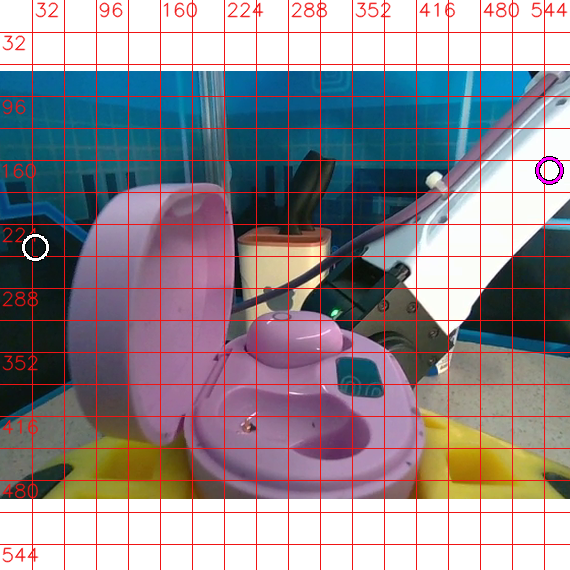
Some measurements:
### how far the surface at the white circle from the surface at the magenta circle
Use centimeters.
As the crow flies, the surface at the white circle to the surface at the magenta circle is 61 centimeters.

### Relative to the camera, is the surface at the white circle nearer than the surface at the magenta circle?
No

